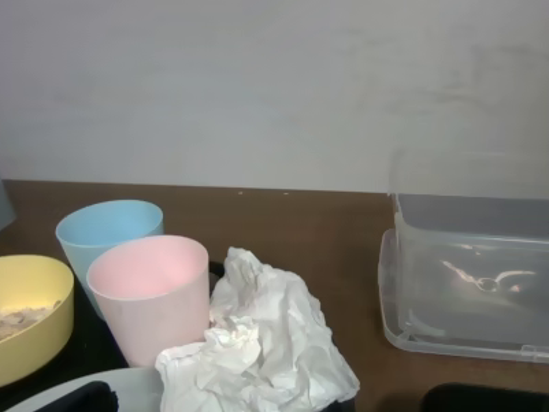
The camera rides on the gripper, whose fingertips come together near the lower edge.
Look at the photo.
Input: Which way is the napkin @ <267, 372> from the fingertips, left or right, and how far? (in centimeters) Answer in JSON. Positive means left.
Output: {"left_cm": 3.6}
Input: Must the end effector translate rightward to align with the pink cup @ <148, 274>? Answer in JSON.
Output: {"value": false}
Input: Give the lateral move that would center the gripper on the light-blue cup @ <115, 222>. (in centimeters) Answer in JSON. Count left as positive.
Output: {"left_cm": 18.0}
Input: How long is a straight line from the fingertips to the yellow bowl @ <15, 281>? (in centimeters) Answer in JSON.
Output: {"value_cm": 37.4}
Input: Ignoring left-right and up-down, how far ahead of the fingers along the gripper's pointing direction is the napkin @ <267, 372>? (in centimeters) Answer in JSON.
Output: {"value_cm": 13.6}
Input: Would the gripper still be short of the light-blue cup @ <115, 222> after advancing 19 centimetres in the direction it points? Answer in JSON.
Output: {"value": true}
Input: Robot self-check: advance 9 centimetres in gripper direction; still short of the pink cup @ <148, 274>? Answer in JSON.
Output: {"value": true}
